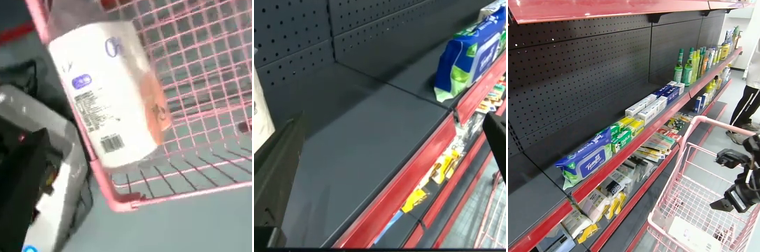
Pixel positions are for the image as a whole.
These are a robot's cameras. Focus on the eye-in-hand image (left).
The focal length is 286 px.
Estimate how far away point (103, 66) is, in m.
0.317
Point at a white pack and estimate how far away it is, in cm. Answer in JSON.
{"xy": [106, 96], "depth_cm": 32.2}
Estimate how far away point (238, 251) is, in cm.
112.9
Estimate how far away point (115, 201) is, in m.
0.370
